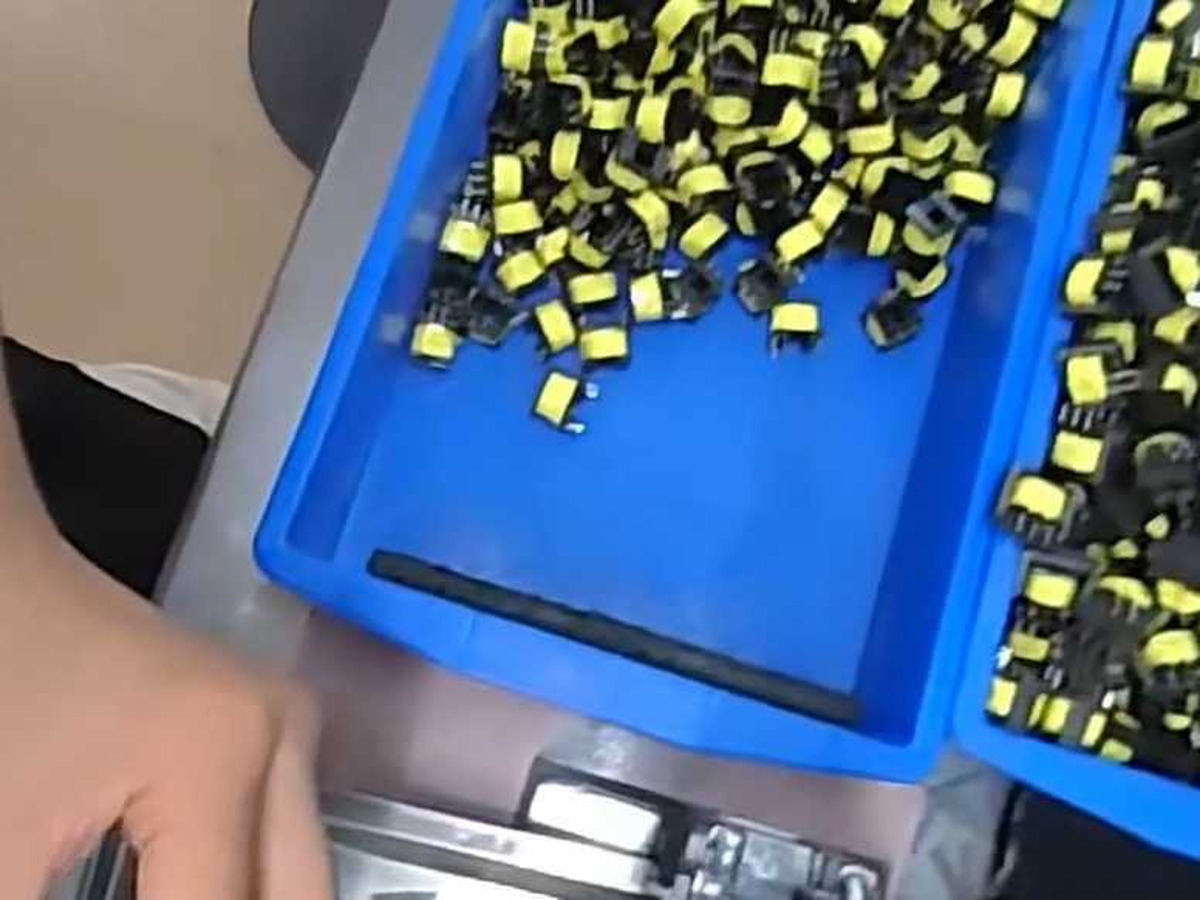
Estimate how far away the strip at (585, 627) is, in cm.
41.1
